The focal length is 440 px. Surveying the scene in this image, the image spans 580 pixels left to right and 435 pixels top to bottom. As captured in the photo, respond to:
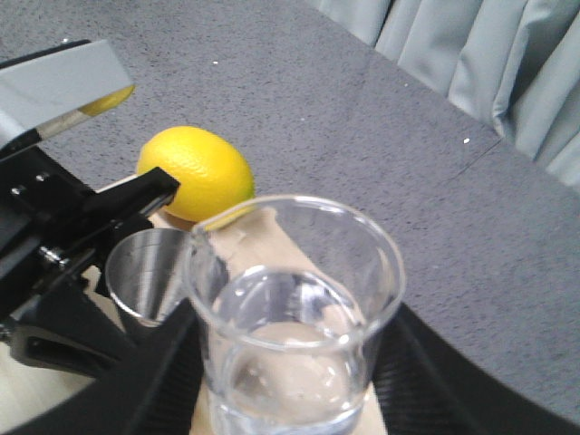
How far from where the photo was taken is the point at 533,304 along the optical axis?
0.38 m

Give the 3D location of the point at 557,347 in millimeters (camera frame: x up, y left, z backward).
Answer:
(-112, -212, -360)

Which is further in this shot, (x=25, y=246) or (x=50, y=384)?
(x=50, y=384)

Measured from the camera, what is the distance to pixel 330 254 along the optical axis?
11.7 centimetres

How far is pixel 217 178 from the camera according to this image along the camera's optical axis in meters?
0.29

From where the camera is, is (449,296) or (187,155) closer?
(187,155)

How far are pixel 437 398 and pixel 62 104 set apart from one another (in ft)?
0.48

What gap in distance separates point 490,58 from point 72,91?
46.0 centimetres

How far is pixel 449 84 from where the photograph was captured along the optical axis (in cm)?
56.5

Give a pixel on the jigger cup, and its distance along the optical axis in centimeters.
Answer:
(149, 271), 19.0 centimeters

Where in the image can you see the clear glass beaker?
[298,335]

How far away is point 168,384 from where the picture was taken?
0.08 metres

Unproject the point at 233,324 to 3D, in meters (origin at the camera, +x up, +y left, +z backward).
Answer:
(-0.034, 0.018, -0.129)

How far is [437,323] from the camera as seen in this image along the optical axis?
0.35 meters

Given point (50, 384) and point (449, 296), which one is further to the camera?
point (449, 296)

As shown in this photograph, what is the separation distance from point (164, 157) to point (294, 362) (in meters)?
0.22

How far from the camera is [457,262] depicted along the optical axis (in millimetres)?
392

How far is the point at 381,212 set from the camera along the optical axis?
411mm

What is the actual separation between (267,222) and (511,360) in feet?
0.99
